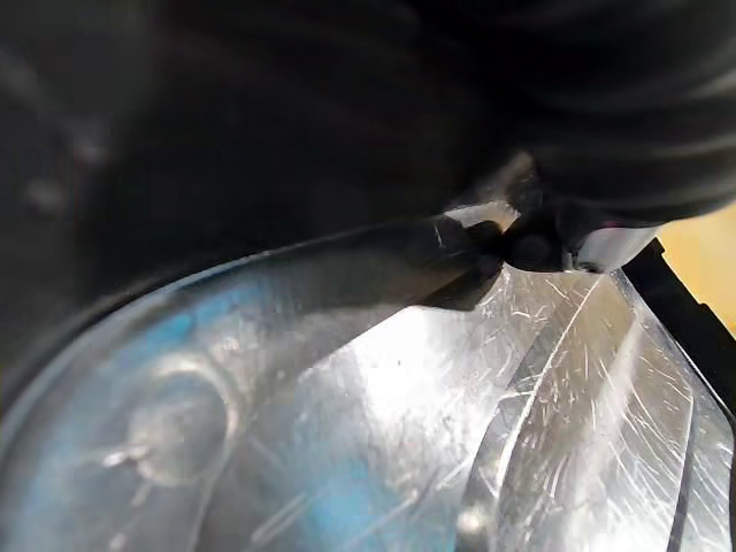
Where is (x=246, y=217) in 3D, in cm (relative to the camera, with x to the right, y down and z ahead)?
(-2.8, -1.5, 7.5)

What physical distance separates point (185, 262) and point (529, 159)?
76 millimetres

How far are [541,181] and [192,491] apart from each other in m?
0.094

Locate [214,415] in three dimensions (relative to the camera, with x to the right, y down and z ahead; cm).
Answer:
(-3.0, 2.4, 6.5)

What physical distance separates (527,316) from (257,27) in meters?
0.115

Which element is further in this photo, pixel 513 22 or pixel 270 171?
pixel 270 171

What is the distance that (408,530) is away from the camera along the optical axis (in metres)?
0.077

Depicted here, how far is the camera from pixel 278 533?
0.211ft

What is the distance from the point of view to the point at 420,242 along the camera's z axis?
0.100 meters

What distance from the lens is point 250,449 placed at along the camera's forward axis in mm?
68

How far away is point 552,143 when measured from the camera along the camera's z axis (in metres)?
0.066

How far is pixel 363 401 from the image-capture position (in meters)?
0.081

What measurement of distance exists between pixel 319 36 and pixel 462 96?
0.029 meters

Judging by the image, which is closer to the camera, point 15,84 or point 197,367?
point 15,84

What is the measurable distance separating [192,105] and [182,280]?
0.107 ft

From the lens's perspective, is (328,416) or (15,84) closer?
(15,84)

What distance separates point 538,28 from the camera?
0.048m

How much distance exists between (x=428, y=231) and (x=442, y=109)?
0.037 m

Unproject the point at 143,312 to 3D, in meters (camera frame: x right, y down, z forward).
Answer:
(-0.044, 0.005, 0.065)

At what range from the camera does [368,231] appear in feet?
0.310

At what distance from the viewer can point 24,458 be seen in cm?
5.3
